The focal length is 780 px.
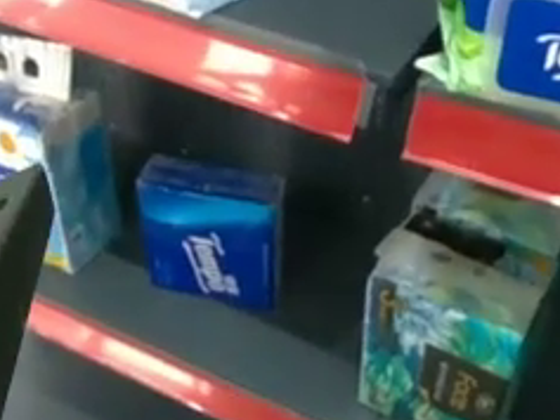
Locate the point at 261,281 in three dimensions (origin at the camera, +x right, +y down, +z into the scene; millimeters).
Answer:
(-21, 80, 865)

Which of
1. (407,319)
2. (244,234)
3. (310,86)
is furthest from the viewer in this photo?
(244,234)

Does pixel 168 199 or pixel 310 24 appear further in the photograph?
pixel 168 199

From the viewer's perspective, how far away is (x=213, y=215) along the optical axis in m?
0.82

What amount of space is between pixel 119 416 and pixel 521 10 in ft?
3.43

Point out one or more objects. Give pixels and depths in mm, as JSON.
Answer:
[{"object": "blue box", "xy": [209, 232], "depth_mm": 839}]

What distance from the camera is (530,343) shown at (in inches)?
25.72

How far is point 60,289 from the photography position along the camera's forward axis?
939mm

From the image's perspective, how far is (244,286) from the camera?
2.889 feet

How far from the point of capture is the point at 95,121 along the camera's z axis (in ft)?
2.88

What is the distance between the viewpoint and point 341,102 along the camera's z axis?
48.8 centimetres

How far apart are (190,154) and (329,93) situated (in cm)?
60.1

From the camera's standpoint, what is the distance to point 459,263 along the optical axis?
0.64 meters

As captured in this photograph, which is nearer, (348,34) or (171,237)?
(348,34)

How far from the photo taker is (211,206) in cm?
81.4

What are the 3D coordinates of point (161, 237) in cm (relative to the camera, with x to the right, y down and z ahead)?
(-13.1, 3.0, 86.9)

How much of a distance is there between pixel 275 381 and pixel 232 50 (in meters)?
0.42

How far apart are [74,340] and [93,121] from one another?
10.15 inches
